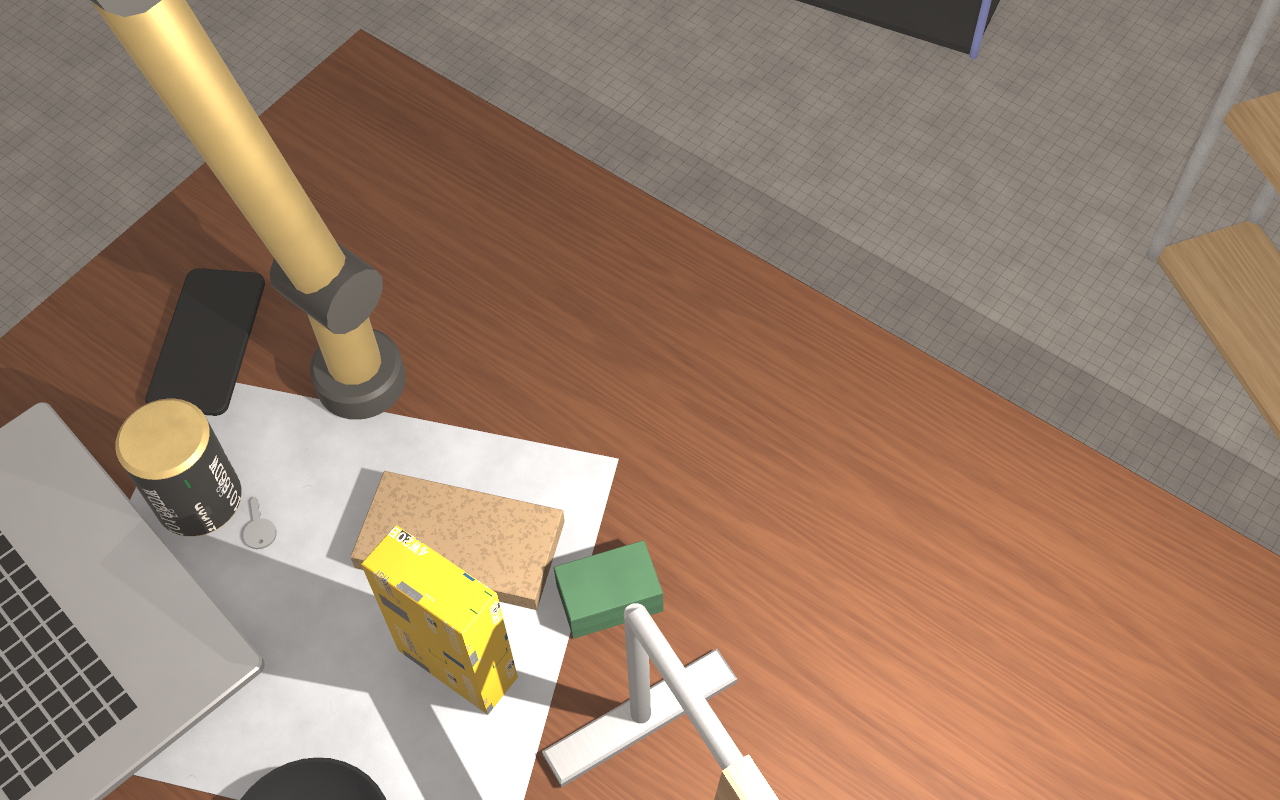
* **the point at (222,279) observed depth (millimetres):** 1350
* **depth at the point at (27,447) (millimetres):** 1255
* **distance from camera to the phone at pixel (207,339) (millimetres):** 1315
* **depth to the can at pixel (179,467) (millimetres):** 1130
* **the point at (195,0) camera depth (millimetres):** 2586
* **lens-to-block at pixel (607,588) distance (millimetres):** 1147
